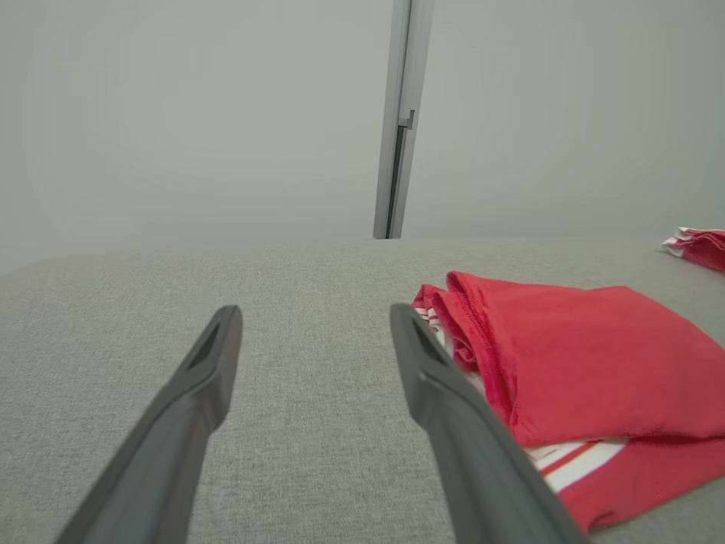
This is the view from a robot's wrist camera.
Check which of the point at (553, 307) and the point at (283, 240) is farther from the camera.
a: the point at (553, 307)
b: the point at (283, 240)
b
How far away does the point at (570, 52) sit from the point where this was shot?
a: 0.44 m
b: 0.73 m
b
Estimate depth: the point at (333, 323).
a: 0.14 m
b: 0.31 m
b
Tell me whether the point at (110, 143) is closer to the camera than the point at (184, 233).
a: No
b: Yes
b
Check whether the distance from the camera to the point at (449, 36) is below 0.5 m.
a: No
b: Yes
a
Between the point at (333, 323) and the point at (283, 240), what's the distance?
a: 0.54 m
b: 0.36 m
a
